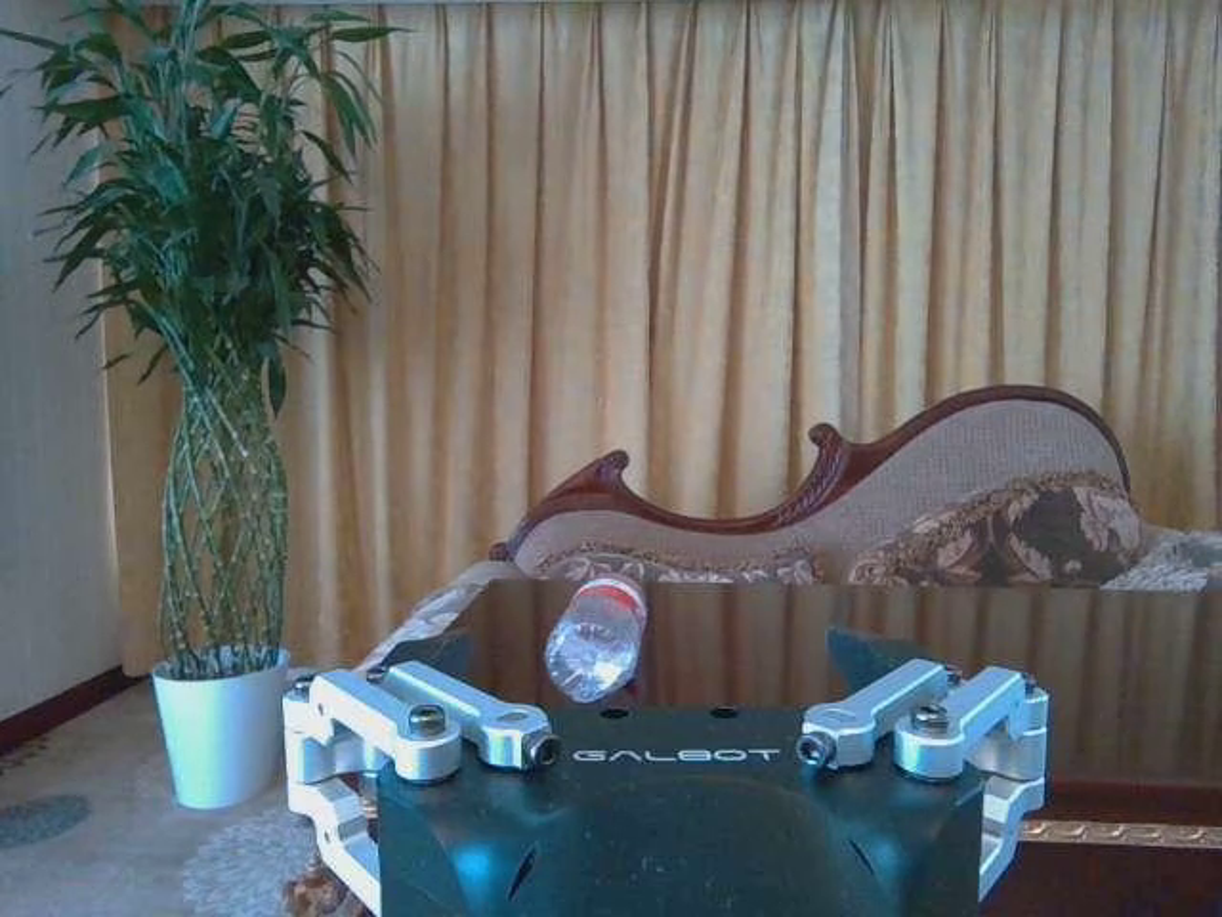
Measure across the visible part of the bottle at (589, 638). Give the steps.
Real size: about 6.3 cm
Edges: (551, 631), (639, 647)
Apparent size = sqrt((639 - 551)^2 + (647 - 631)^2) = 89 px
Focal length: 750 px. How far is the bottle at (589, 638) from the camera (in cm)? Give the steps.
Depth = focal length * real size / apparent size = 750 * 6.3 / 89 = 53.1 cm
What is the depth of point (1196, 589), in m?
1.40
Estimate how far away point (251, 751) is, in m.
1.93
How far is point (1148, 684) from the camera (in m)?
0.56
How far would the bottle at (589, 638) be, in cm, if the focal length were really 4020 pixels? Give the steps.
Depth = focal length * real size / apparent size = 4020 * 6.3 / 89 = 284.6 cm
